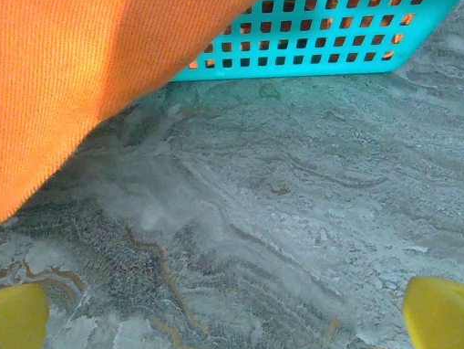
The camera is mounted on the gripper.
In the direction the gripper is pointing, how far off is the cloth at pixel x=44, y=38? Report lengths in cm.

5.3 cm.

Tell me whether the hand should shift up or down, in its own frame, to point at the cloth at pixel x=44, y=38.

Up.

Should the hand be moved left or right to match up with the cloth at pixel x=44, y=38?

Left.

